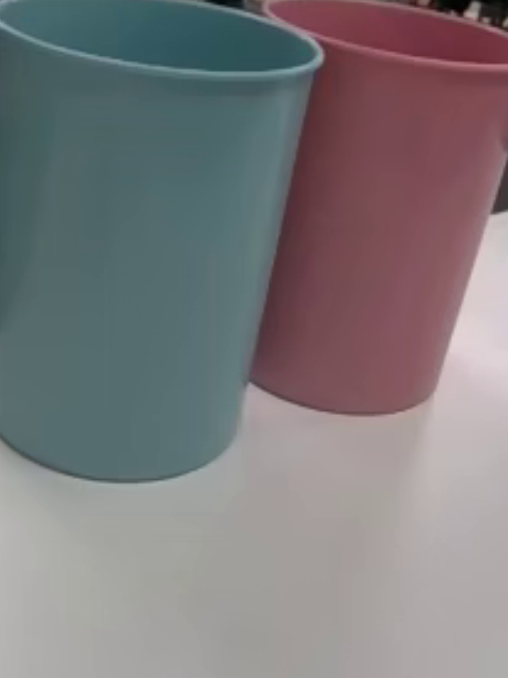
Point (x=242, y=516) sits 49.9 centimetres from the camera.
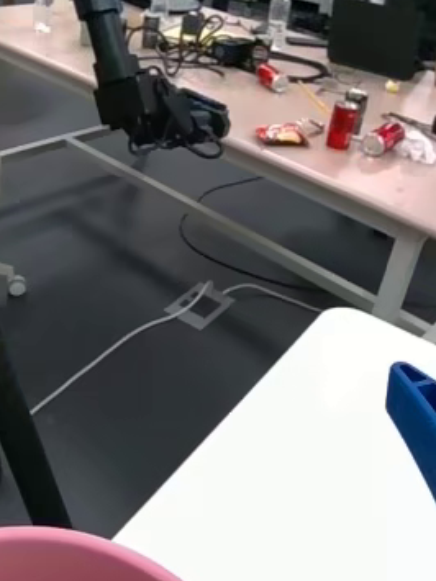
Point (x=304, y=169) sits 133.3 centimetres from the camera.
